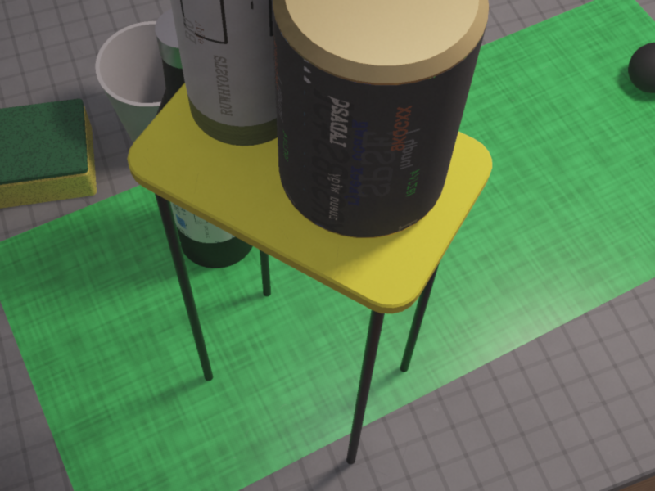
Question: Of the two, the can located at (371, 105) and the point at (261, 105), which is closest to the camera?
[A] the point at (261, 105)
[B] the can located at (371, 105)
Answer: [B] the can located at (371, 105)

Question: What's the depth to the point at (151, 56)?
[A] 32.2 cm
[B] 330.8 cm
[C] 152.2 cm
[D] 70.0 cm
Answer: [D] 70.0 cm

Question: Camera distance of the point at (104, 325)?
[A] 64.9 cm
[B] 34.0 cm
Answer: [A] 64.9 cm

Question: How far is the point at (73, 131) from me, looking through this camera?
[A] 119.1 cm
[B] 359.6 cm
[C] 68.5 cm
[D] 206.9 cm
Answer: [C] 68.5 cm

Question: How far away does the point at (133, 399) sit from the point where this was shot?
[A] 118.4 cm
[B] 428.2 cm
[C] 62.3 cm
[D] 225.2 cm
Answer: [C] 62.3 cm

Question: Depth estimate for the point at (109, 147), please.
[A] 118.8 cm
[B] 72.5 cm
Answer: [B] 72.5 cm

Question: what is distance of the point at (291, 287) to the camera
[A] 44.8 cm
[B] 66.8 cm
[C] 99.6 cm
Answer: [B] 66.8 cm

